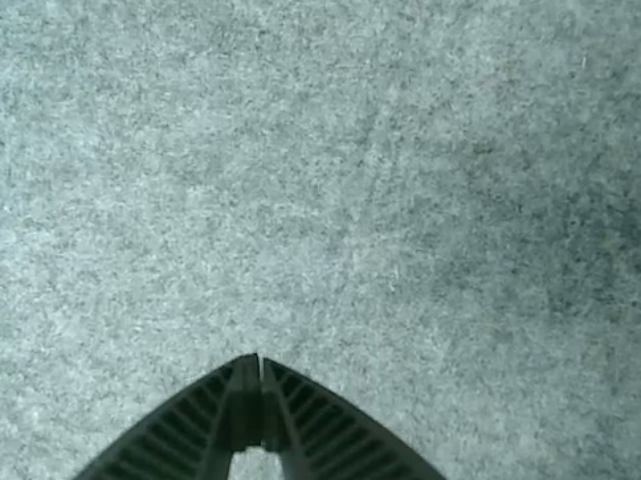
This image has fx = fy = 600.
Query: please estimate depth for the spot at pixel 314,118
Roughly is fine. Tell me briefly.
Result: That's 9 inches.
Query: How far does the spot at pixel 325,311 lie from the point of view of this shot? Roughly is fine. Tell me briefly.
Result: The camera is 9 inches from the spot at pixel 325,311.
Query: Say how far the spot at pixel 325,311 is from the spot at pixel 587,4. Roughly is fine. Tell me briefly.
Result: ~6 inches
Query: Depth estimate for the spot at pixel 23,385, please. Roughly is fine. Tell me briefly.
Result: Around 10 inches.
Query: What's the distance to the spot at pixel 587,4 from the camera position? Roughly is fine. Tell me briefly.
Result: It's roughly 9 inches from the lens.
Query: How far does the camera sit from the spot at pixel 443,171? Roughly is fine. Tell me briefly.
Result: Approximately 9 inches.
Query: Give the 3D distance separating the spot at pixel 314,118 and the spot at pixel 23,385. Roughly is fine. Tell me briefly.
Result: Somewhere around 6 inches.
